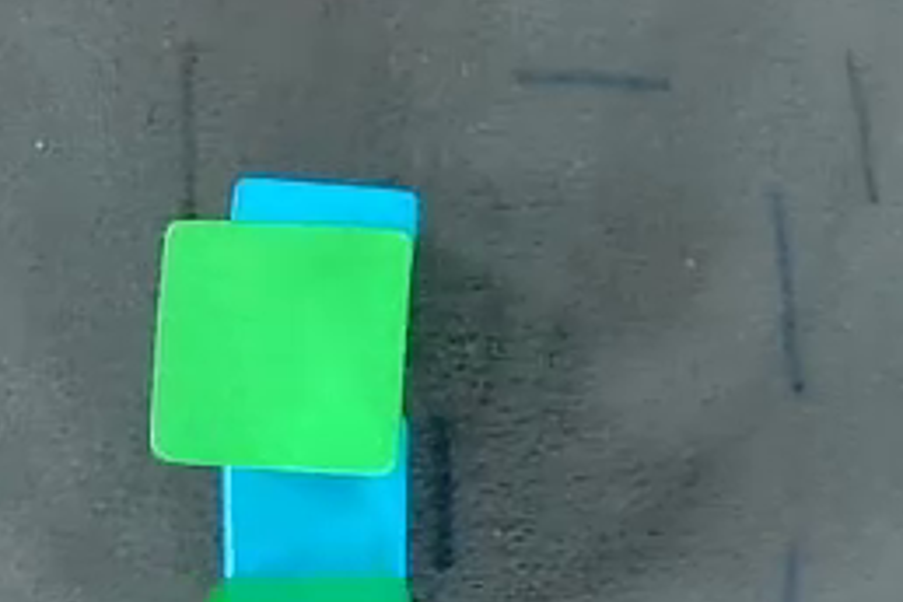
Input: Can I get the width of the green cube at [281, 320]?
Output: Approx. 30 millimetres.
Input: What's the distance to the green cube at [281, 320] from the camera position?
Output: Approx. 86 millimetres.
